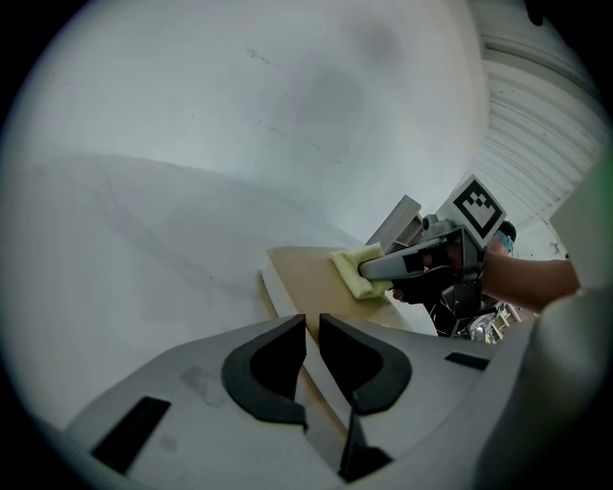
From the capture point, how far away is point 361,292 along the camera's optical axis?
0.156m

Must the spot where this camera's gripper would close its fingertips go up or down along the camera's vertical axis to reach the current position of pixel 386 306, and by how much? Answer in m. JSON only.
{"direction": "down", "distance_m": 0.031}

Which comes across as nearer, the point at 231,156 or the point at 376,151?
the point at 231,156

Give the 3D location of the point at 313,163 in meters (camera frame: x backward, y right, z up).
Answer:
(-0.428, 0.014, 0.263)

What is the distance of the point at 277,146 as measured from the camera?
349 mm

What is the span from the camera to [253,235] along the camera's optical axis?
225 mm

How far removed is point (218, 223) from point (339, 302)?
0.673 feet

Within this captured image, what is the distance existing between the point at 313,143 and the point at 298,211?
216 millimetres

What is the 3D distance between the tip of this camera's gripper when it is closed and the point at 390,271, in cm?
10.2

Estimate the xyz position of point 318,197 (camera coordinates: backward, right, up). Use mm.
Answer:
(-530, 35, 179)

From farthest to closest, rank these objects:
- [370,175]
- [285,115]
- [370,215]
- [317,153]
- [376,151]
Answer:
[370,215] > [370,175] > [376,151] > [317,153] > [285,115]

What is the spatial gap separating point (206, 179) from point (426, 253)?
1.405 ft

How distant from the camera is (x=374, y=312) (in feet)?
0.510

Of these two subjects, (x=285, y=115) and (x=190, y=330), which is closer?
(x=190, y=330)

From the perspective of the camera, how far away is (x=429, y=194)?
3.034 feet

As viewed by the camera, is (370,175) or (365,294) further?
(370,175)

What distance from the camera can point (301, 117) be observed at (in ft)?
1.035

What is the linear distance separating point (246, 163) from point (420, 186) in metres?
1.037

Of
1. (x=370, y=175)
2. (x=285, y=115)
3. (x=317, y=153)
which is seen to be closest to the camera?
(x=285, y=115)

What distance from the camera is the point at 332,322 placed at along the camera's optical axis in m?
0.093

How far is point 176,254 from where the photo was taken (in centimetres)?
13.0

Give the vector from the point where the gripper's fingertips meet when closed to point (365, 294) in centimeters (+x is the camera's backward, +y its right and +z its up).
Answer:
(-5.0, 5.8, -0.5)

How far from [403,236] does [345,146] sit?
867 millimetres

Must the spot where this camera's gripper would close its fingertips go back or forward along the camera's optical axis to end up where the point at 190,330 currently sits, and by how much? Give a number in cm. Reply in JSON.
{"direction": "back", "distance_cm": 1.9}

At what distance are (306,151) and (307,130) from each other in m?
0.062

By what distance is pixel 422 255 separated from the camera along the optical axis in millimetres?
136

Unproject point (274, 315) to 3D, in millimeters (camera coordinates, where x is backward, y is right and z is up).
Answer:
(-143, -37, -75)
